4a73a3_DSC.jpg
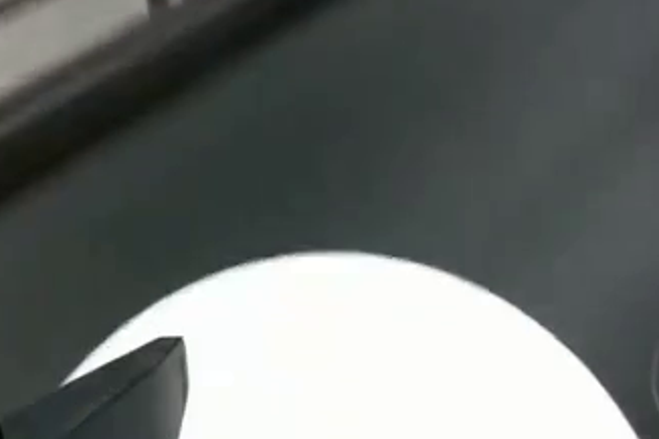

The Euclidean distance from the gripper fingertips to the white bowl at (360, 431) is 87 mm.
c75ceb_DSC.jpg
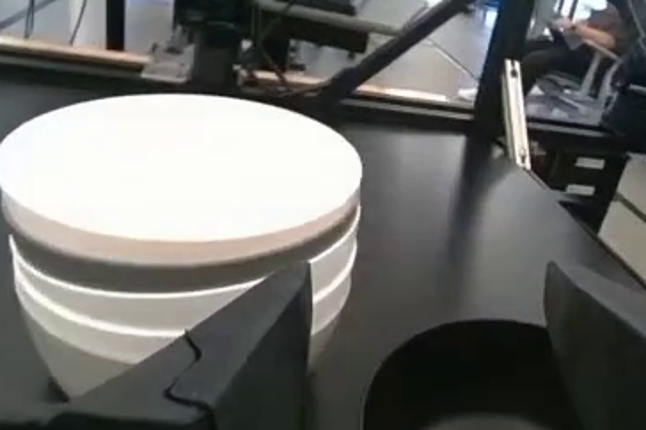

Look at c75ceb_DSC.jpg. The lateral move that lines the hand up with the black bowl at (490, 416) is 47 mm right.
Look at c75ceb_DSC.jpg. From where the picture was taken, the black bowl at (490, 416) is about 297 mm away.
